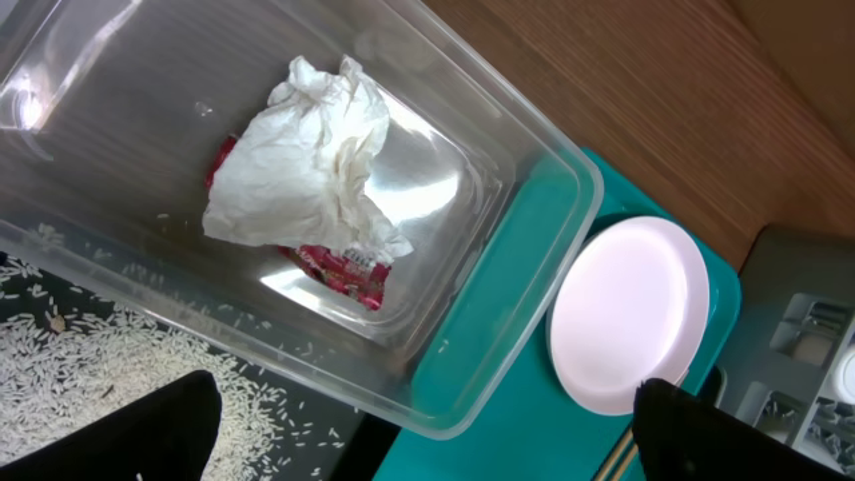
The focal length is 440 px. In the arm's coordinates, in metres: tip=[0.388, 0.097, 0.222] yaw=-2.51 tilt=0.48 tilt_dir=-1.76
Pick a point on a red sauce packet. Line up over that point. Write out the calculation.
Red sauce packet: pixel (349, 273)
Where the gripper would land: (322, 257)
Error right in the image ≈ 0.018 m
Error up in the image ≈ -0.012 m
Image right, in the arm's axes = (cos(yaw), sin(yaw)) = (cos(-2.51), sin(-2.51)) = (-0.807, -0.590)
Image up, in the arm's axes = (-sin(yaw), cos(yaw)) = (0.590, -0.807)
Move = error right × image right + error up × image up = 0.018 × (-0.807, -0.590) + (-0.012) × (0.590, -0.807) = (-0.022, -0.001) m
New position = tip + move = (0.388, 0.097) + (-0.022, -0.001) = (0.366, 0.096) m
Length of the move = √((-0.022)² + (-0.001)²) = 0.022 m
Lined up already (within 0.02 m)? 0.022 ≥ 0.02, so no
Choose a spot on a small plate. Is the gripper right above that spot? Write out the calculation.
Small plate: pixel (631, 309)
Where the gripper would land: (322, 257)
Error right in the image ≈ 0.294 m
Error up in the image ≈ -0.074 m
Image right, in the arm's axes = (cos(yaw), sin(yaw)) = (cos(-2.51), sin(-2.51)) = (-0.807, -0.590)
Image up, in the arm's axes = (-sin(yaw), cos(yaw)) = (0.590, -0.807)
Move = error right × image right + error up × image up = 0.294 × (-0.807, -0.590) + (-0.074) × (0.590, -0.807) = (-0.281, -0.114) m
New position = tip + move = (0.388, 0.097) + (-0.281, -0.114) = (0.107, -0.017) m
Length of the move = √((-0.281)² + (-0.114)²) = 0.303 m
Lined up (within 0.02 m)? 0.303 ≥ 0.02, so no
